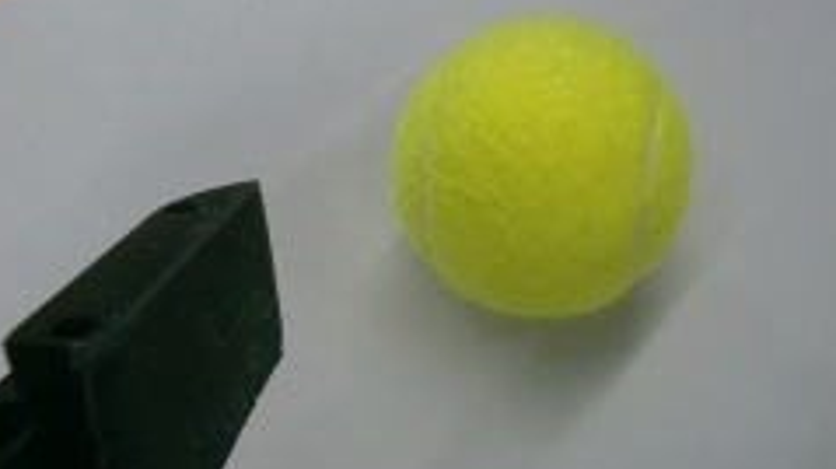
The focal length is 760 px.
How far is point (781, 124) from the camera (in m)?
0.232
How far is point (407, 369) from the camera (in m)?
0.183
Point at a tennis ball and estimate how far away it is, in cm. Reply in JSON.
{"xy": [543, 134], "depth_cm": 14.3}
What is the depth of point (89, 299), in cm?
7.2
